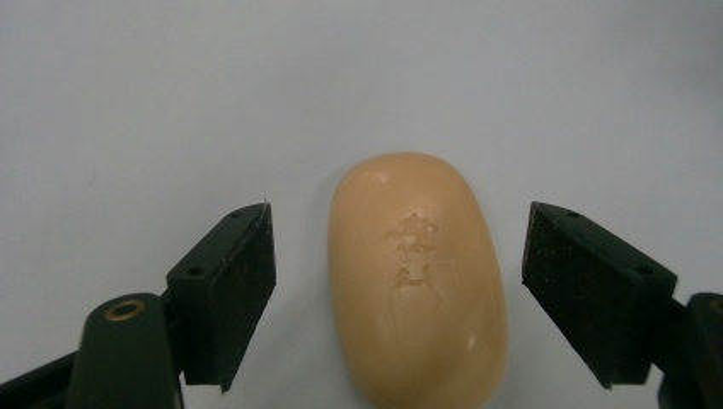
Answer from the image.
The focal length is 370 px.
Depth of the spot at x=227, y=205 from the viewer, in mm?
Depth: 154 millimetres.
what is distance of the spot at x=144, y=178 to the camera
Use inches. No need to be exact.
Close to 6 inches.
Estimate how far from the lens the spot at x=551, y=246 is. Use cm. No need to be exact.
I'd estimate 9 centimetres.
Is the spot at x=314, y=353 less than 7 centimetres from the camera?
no
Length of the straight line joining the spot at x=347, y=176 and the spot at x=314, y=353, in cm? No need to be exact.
Estimated: 6 centimetres.
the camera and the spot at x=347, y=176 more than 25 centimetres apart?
no
